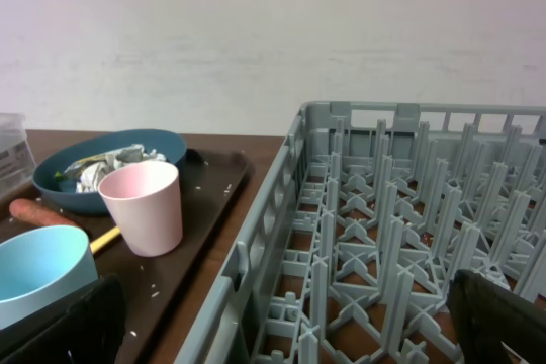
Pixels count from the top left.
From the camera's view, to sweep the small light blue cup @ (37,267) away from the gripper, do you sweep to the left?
Yes.
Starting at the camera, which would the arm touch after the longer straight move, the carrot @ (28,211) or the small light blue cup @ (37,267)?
The carrot.
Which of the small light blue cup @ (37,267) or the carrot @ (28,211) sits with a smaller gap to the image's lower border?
The small light blue cup.
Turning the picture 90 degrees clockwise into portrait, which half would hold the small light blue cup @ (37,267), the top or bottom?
Top.
